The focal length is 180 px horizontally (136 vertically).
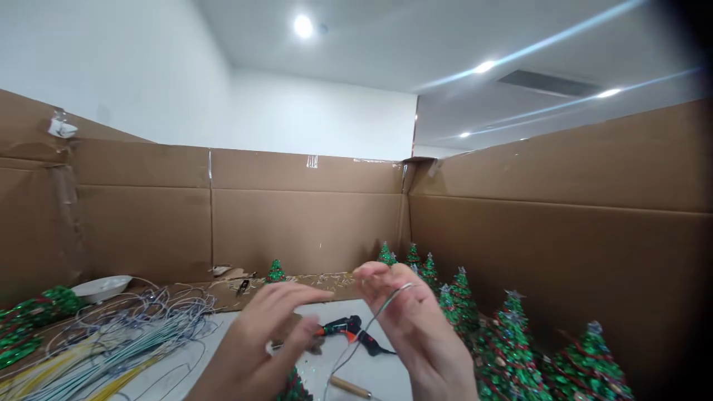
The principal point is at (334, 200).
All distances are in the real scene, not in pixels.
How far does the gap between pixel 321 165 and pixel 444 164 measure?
1.400 ft

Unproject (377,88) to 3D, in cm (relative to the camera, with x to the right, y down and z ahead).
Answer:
(38.4, -132.7, 158.0)

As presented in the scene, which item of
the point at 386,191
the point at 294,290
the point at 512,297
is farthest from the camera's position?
the point at 386,191

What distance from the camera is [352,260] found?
758 millimetres

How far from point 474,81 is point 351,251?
2626 millimetres

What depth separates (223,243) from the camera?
644 millimetres

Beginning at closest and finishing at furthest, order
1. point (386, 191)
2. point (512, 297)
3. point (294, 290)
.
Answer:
1. point (294, 290)
2. point (512, 297)
3. point (386, 191)

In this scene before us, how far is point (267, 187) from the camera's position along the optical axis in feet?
2.095

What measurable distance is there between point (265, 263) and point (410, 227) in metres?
0.638

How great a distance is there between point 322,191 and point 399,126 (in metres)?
1.761

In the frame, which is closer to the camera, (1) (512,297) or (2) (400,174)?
(1) (512,297)

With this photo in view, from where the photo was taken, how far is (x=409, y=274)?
169 millimetres

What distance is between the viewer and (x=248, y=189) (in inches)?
24.72

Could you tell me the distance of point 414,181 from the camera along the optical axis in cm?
74.0

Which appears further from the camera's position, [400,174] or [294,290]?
[400,174]

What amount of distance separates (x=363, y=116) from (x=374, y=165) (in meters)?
1.270

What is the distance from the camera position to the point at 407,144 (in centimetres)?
214.4

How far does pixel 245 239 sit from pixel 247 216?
11.8 cm

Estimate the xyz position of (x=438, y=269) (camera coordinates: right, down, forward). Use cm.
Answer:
(48.3, 42.1, 82.0)

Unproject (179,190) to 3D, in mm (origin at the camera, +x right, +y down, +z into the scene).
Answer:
(-513, -47, 586)

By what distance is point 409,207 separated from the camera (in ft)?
2.519

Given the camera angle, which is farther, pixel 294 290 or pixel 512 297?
pixel 512 297

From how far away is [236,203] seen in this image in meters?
0.625
